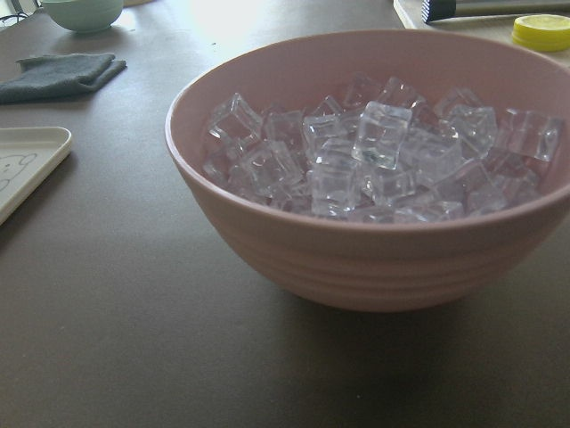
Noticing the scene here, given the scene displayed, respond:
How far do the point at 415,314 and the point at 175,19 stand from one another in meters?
0.690

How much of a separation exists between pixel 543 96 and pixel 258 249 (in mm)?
175

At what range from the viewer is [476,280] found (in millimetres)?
156

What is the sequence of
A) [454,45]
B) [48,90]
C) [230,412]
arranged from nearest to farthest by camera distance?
[230,412] → [454,45] → [48,90]

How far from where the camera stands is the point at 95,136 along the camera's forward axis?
1.326 ft

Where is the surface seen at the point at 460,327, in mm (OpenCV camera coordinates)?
(89, 56, 209)

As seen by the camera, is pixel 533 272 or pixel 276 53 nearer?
pixel 533 272

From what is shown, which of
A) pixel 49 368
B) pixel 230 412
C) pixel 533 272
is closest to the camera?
pixel 230 412

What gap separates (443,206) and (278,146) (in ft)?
0.310

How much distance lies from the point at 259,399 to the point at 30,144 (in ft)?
1.149

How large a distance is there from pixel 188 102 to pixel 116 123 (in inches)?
9.38

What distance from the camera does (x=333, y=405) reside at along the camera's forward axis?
0.185 m

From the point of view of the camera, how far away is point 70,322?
0.233 m

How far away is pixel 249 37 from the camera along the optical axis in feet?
1.966

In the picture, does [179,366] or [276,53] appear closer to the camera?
[179,366]

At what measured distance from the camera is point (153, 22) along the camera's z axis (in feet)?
2.333

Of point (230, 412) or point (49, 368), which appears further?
point (49, 368)

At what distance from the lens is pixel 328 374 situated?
19.6 cm

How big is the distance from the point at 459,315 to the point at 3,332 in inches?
9.84

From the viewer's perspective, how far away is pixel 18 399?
200 mm

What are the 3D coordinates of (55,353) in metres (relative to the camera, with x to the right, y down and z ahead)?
(-0.121, 0.072, 0.218)

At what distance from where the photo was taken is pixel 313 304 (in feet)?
0.747

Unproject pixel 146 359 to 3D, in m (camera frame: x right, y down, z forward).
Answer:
(-0.071, 0.073, 0.210)
